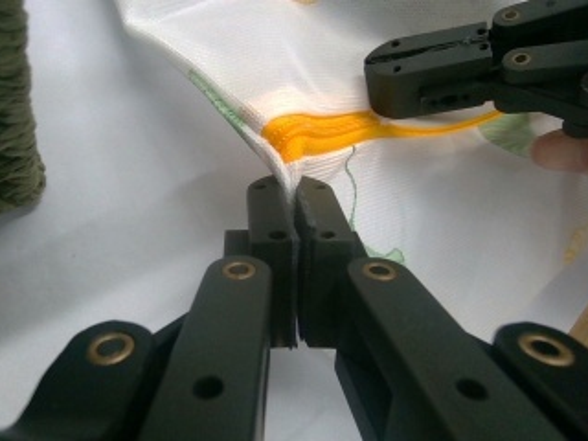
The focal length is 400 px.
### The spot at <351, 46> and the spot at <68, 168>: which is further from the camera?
The spot at <351, 46>.

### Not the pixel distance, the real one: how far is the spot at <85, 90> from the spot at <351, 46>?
4.4 inches.

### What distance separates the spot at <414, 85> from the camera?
5.7 inches.

